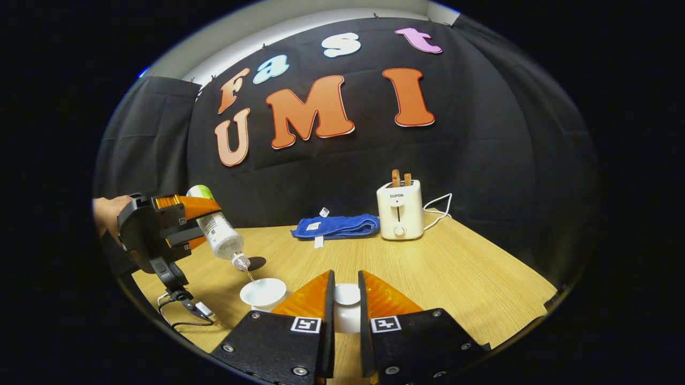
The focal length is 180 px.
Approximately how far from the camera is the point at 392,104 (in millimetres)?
513

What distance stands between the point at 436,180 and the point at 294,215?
0.607m

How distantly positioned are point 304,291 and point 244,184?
2.562 ft

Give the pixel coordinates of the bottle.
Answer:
(220, 239)

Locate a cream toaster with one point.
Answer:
(398, 211)

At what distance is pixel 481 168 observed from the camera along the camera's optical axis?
18.76 inches

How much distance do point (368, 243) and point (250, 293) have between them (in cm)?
34.0

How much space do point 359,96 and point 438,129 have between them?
12.37 inches

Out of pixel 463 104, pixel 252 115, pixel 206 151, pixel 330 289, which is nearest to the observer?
pixel 330 289

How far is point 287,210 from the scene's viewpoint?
2.392 ft

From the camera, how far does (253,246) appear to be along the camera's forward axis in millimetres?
538

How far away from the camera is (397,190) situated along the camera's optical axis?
404 mm

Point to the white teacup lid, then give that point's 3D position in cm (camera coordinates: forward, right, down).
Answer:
(347, 295), at (10.9, 0.3, 8.4)

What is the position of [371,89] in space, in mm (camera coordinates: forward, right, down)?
(512, 103, -456)

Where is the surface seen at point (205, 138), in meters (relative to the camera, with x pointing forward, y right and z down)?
(0.723, -0.830, -0.400)

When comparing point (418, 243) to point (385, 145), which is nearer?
point (418, 243)

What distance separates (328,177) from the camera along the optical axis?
65.0 cm

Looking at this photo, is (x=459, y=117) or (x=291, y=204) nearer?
(x=459, y=117)

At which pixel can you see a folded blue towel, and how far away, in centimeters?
[336,226], 55.5 centimeters

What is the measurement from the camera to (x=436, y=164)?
1.776ft

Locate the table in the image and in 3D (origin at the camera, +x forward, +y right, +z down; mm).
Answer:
(471,278), at (194, 213, 154)

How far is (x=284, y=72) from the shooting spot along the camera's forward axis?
0.571 meters

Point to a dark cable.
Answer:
(192, 324)
